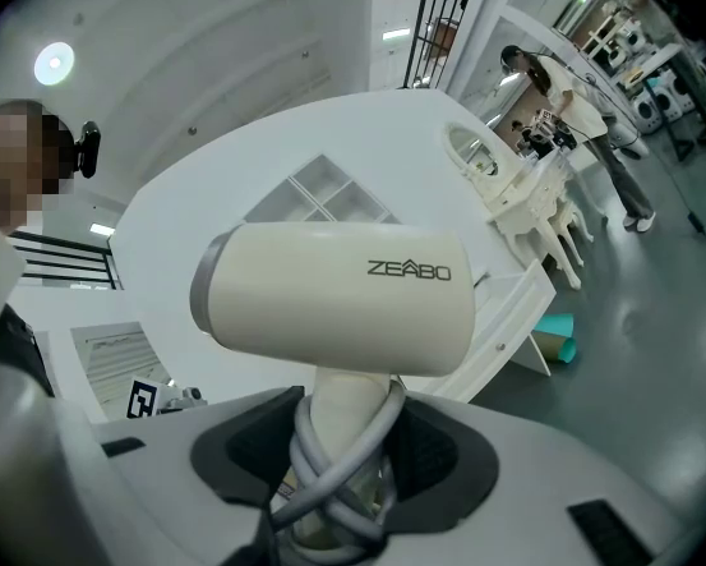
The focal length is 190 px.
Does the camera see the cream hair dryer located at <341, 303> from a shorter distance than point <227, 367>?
yes
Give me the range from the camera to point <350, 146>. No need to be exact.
5 feet
